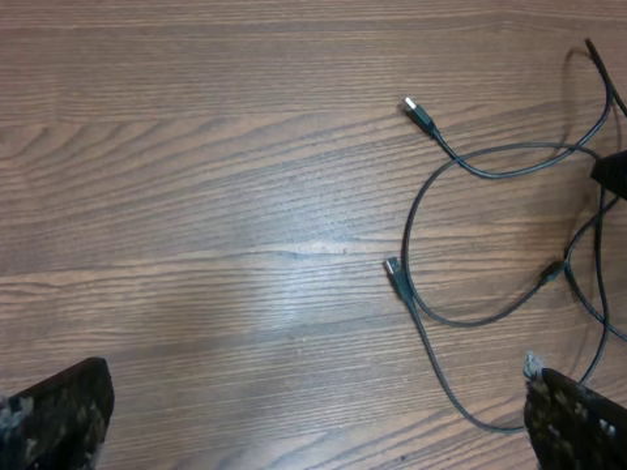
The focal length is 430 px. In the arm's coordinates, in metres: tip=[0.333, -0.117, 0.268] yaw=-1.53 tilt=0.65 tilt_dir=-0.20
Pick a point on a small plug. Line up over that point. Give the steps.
Small plug: at (412, 109)
Going straight down, the gripper lands at: (265, 327)
Error right in the picture ≈ 0.130 m
Error up in the picture ≈ 0.205 m
Picture right, in the arm's axes = (cos(yaw), sin(yaw)) = (cos(-1.53), sin(-1.53)) = (0.041, -0.999)
Picture up, in the arm's axes = (-sin(yaw), cos(yaw)) = (0.999, 0.041)
Move = error right × picture right + error up × picture up = 0.130 × (0.041, -0.999) + 0.205 × (0.999, 0.041) = (0.210, -0.121) m
Target = tip + move = (0.333, -0.117) + (0.210, -0.121) = (0.543, -0.238) m
Length of the move = √(0.210² + (-0.121)²) = 0.242 m
Lined up before the move (within 0.02 m)? 0.242 ≥ 0.02, so no
